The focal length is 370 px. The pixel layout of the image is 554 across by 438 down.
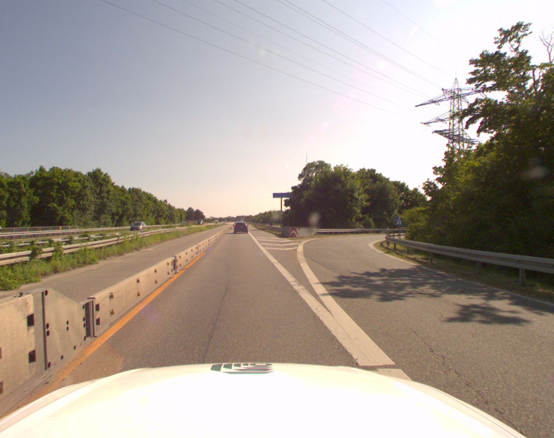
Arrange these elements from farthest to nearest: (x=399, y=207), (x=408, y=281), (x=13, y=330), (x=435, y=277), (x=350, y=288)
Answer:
(x=399, y=207), (x=435, y=277), (x=408, y=281), (x=350, y=288), (x=13, y=330)

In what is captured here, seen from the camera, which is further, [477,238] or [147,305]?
[477,238]

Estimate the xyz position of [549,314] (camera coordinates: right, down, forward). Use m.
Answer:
(4.40, 1.54, 6.67)

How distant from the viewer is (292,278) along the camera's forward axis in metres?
10.1

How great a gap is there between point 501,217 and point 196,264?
11.6 m

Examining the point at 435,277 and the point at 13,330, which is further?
the point at 435,277

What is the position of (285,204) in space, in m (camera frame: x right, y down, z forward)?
(1.24, -2.70, 73.23)

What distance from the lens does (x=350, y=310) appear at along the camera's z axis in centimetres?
664

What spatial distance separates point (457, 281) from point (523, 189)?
6.67 metres

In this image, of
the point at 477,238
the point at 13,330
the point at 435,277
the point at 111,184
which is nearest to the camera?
the point at 13,330

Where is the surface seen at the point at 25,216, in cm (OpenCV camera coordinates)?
(-2810, -23, 3882)

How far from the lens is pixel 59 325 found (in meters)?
3.98

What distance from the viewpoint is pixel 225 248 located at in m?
21.5

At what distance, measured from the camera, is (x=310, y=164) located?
2817 inches

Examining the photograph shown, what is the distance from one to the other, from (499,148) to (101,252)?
825 inches

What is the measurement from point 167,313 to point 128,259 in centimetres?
1176

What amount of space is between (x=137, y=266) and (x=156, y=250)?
8.38 m

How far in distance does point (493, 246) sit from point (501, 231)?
1.03 meters

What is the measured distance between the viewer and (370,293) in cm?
819

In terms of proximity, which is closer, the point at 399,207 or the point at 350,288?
the point at 350,288

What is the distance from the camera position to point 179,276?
34.5 feet

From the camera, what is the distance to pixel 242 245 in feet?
80.7

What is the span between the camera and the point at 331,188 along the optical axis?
2284 inches
